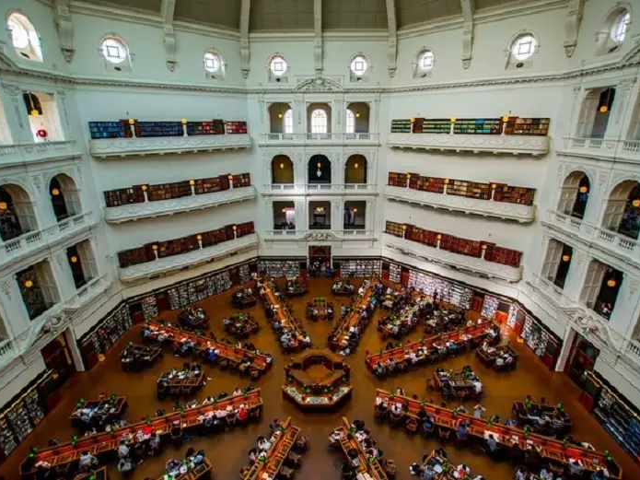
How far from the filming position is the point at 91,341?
60.8 feet

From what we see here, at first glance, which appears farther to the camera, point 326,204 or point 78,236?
point 326,204

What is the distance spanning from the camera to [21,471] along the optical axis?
12515mm

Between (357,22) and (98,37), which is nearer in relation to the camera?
(98,37)

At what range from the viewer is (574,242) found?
16843 mm

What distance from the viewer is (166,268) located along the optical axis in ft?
72.5

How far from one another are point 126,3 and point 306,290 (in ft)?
63.5

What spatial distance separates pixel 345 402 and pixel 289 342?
4.45 m

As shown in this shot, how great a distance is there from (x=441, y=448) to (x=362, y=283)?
1344cm

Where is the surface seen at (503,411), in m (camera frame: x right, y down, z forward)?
(7.96, 7.44, 15.92)

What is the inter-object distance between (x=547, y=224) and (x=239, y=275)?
19.5 meters

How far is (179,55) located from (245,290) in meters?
14.9

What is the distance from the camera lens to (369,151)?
25232mm

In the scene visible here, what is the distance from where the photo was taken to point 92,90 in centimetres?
1850

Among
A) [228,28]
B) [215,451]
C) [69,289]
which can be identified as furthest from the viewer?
[228,28]

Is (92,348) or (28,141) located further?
(92,348)

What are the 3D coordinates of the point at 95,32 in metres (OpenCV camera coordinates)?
(-11.26, -10.38, 18.28)

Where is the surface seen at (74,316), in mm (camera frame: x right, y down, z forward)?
(-11683, 3630, 17329)

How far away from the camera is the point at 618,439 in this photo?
46.8 ft

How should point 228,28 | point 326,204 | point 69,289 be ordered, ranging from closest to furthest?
1. point 69,289
2. point 228,28
3. point 326,204

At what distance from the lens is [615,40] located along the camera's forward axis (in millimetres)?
15541

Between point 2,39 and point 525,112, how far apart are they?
23.5 meters

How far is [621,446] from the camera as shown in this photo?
14.1 metres
